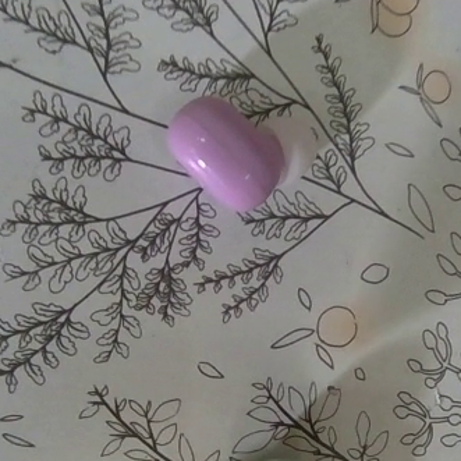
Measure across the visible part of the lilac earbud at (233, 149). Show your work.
True size ≈ 1.4 cm
Edges: (215, 197), (245, 118)
Apparent size = √((245 − 215)² + (197 − 118)²) = 85 px
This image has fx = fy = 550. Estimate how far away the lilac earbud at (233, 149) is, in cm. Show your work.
Distance = focal length × true size / apparent size = 550 × 1.4 / 85 = 9.1 cm
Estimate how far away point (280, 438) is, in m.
0.11
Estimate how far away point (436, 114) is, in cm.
11.5
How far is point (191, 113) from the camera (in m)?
0.09
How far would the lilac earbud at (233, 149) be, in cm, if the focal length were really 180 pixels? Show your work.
Distance = focal length × true size / apparent size = 180 × 1.4 / 85 = 3.0 cm
